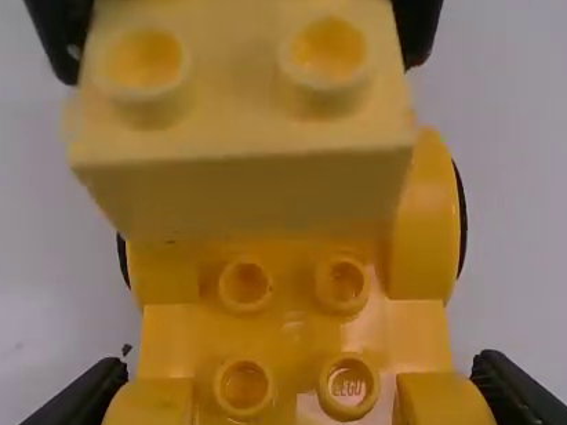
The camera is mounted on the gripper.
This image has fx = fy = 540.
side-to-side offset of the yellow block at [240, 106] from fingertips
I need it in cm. left by 0.6 cm
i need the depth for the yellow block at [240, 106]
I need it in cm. 5.6 cm
